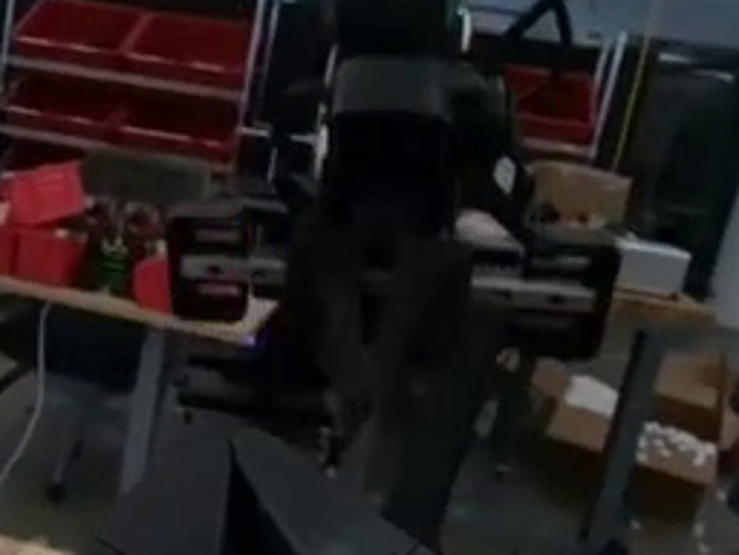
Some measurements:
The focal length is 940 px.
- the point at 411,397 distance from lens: 0.36 metres
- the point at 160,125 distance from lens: 4.38 metres
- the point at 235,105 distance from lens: 4.36 metres
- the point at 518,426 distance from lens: 3.62 metres
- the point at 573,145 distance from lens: 4.24 metres
